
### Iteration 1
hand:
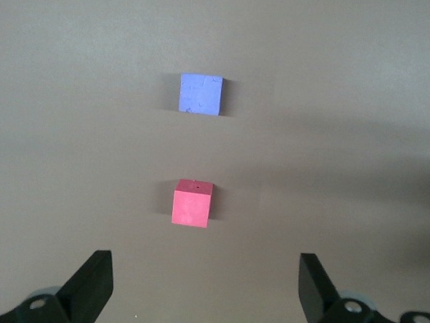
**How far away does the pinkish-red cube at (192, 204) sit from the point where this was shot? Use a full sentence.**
The pinkish-red cube at (192, 204) lies at roughly 52.7 cm from the camera.

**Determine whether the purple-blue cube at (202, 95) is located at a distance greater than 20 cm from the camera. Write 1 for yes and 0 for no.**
1

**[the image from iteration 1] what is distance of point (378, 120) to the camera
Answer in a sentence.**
The distance between the camera and point (378, 120) comes out to 53.3 cm.

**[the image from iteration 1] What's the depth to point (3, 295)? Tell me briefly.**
Point (3, 295) sits 65.7 cm from the camera.


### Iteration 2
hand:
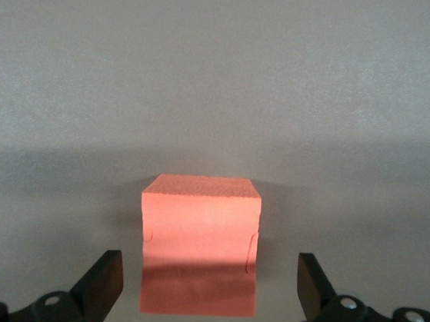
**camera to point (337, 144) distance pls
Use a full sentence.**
As far as I can tell, point (337, 144) is 19.5 cm from the camera.

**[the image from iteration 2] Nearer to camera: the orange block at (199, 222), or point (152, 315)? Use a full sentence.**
Between the orange block at (199, 222) and point (152, 315), the one closer to the camera is the orange block at (199, 222).

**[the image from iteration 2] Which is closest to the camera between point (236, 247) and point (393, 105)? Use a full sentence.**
Looking at point (236, 247) and point (393, 105), the camera sits closer to point (236, 247).


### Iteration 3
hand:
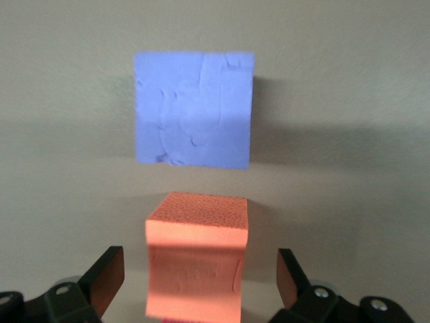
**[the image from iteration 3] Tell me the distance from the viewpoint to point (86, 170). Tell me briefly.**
Along the camera's viewing axis, point (86, 170) is 20.9 cm out.

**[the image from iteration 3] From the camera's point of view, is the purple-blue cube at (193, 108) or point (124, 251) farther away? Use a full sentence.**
Checking point (124, 251) against the purple-blue cube at (193, 108), the farther from the camera turns out to be point (124, 251).

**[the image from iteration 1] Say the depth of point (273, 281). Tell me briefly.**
The camera is separated from point (273, 281) by 62.0 cm.

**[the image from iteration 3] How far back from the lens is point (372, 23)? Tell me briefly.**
Along the camera's viewing axis, point (372, 23) is 17.3 cm out.

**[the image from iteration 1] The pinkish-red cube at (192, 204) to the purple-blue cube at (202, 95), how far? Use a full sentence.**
A string stretched from the pinkish-red cube at (192, 204) to the purple-blue cube at (202, 95) would measure 17.9 cm.

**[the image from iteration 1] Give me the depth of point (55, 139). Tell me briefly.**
The image puts point (55, 139) at a depth of 57.1 cm.

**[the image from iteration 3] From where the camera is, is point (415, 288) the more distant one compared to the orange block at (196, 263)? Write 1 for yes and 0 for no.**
1

